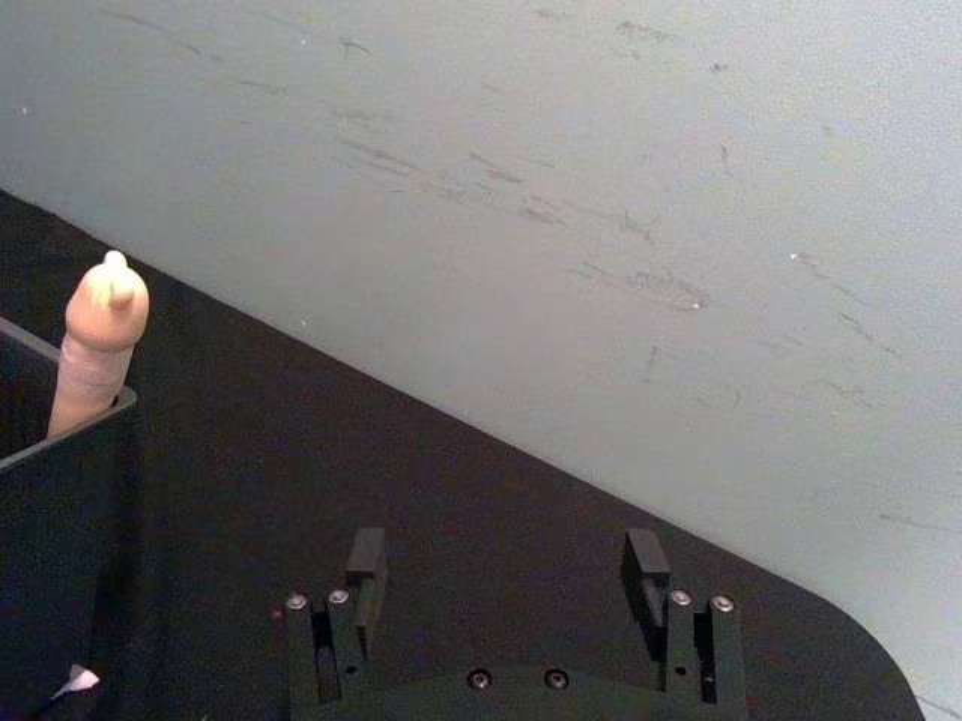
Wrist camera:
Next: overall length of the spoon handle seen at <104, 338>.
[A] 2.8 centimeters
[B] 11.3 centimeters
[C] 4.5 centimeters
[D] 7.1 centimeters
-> [C]
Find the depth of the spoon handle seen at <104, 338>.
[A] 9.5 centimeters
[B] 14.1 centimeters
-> [B]
